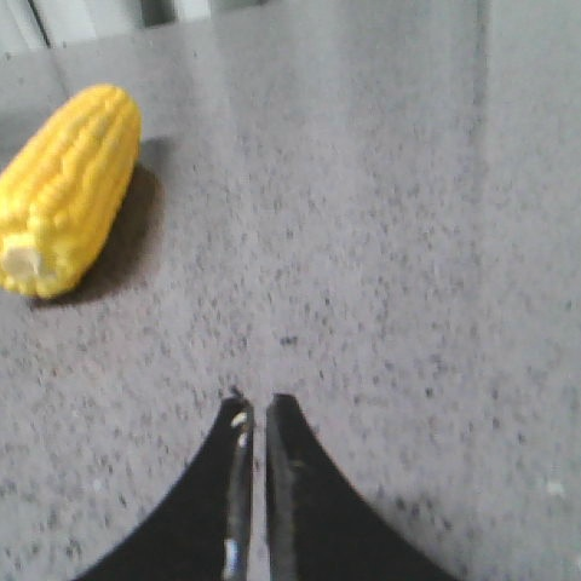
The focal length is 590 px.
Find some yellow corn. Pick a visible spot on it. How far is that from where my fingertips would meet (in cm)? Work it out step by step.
Where the fingertips would meet: pixel (258, 438), depth: about 11.7 cm
Yellow corn: pixel (45, 217), depth: about 22.1 cm
Ahead = object depth - fingertip depth = 22.1 - 11.7 = 10.4 cm
Right of the fingertips: about -7.9 cm
Down from the fingertips: about -5.4 cm
Distance = sqrt(ahead^2 + right^2 + down^2) = sqrt(10.4^2 + (-7.9)^2 + (-5.4)^2) = 14.1 cm
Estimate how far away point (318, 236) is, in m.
0.250
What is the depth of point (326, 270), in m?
0.230
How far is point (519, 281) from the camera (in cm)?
20.4
